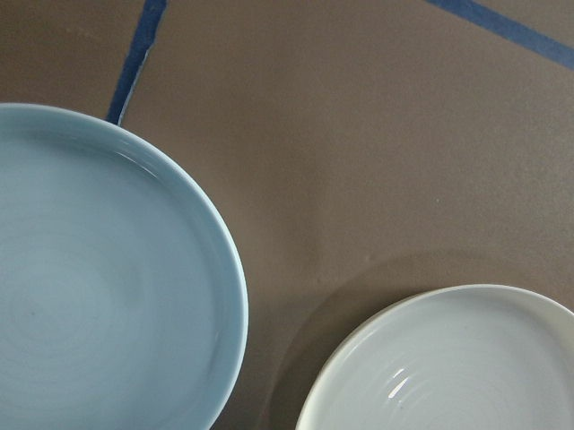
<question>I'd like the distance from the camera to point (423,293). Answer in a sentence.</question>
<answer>It's 8.5 in away.</answer>
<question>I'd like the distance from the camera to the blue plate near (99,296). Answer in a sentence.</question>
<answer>It's 7.8 in away.</answer>
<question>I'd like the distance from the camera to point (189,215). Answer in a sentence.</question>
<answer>It's 7.8 in away.</answer>
